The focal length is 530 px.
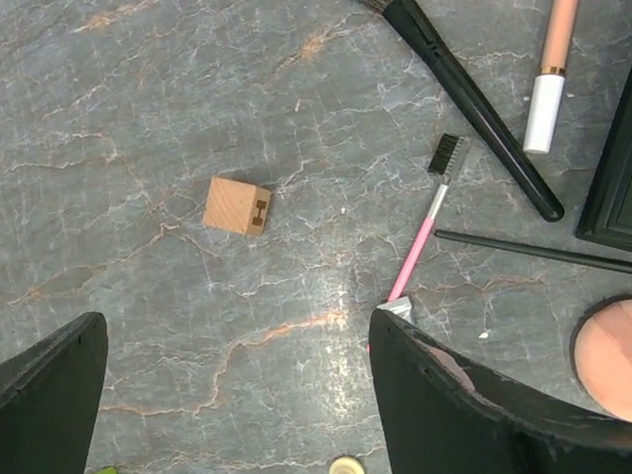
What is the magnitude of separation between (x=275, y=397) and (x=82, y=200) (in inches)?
7.84

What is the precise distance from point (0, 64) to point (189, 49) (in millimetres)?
170

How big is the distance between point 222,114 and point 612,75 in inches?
8.69

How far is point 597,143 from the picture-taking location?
11.85 inches

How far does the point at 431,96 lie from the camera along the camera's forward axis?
321mm

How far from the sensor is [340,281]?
0.33m

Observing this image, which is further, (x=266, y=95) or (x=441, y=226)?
(x=266, y=95)

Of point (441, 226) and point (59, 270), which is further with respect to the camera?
point (59, 270)

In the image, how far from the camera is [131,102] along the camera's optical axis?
14.45 inches

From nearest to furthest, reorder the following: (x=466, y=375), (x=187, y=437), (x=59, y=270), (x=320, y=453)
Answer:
(x=466, y=375)
(x=320, y=453)
(x=187, y=437)
(x=59, y=270)

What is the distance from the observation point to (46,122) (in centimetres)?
38.4

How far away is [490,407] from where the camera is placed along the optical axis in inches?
3.35

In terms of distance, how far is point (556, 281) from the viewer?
30.2 centimetres

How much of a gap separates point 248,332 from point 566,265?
0.19 metres

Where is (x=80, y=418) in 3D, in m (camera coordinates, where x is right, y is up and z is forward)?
(-0.054, -0.042, 0.115)

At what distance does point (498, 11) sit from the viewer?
0.32 metres

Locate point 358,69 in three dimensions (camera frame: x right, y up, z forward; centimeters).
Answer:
(2.4, 10.1, 33.1)

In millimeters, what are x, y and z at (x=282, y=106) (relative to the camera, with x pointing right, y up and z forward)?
(-22, 83, 341)

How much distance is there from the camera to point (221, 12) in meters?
0.35

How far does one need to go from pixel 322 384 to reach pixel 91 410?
0.22 m

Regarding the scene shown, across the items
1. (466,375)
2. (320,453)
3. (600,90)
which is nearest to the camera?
(466,375)

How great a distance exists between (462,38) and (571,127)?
7.7 centimetres

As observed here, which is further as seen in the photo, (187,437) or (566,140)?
(187,437)
